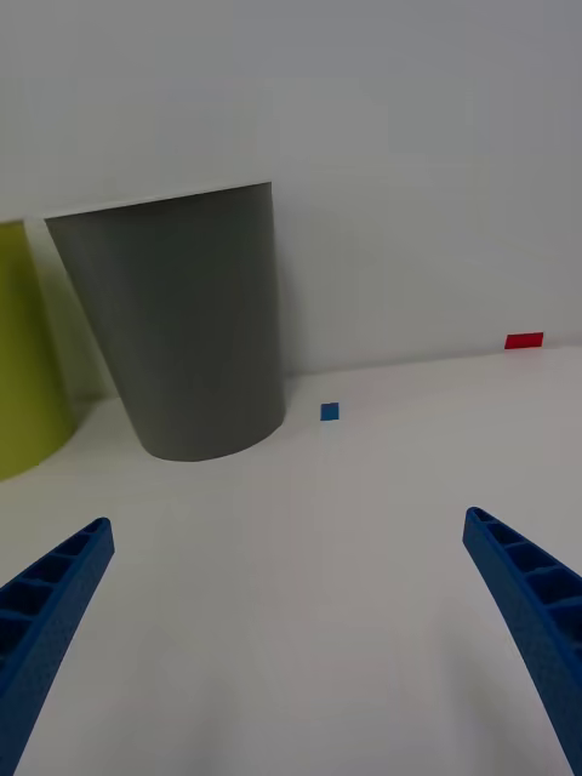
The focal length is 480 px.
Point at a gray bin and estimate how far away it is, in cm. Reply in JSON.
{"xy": [188, 334], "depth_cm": 38.9}
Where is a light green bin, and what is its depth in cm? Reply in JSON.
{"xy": [26, 364], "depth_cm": 45.6}
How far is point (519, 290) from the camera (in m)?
0.562
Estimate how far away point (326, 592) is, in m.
0.290
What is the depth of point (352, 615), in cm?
27.2
